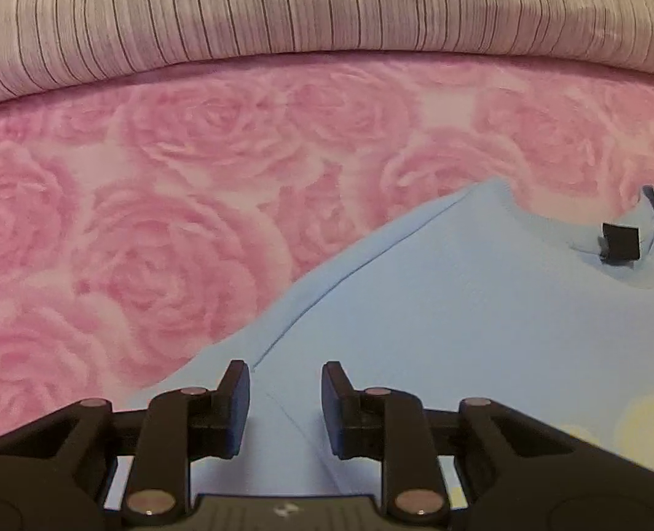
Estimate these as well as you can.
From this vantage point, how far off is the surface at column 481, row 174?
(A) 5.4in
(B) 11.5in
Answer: B
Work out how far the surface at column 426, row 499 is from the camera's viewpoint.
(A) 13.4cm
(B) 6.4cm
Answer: B
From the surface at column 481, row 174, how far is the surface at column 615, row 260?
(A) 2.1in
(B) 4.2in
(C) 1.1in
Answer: B
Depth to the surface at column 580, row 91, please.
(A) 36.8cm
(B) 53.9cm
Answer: A
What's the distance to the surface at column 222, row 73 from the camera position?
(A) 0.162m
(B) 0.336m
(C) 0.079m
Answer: B
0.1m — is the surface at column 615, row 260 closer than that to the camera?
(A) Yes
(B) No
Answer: B
